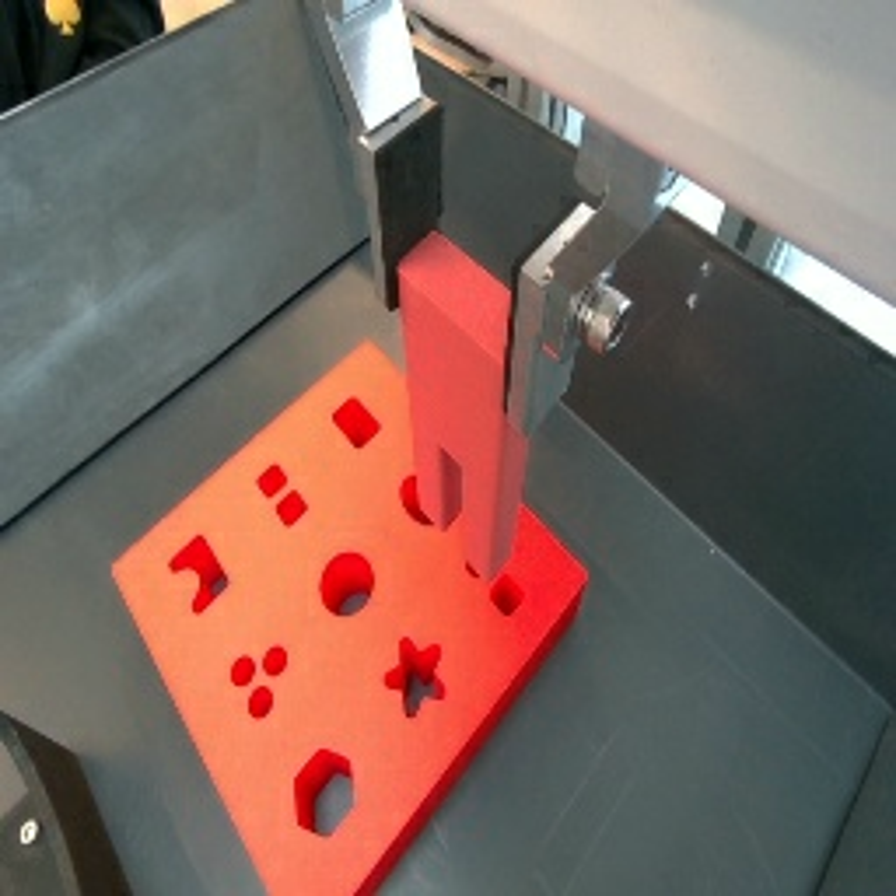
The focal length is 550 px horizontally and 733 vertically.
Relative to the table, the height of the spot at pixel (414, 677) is 0.02 metres.
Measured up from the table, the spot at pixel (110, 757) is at 0.00 metres.
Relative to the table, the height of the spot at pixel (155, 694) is 0.00 metres.
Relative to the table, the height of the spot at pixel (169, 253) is 0.06 metres.
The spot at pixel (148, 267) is 0.06 metres above the table.
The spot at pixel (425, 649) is 0.05 metres above the table.
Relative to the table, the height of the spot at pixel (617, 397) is 0.04 metres.
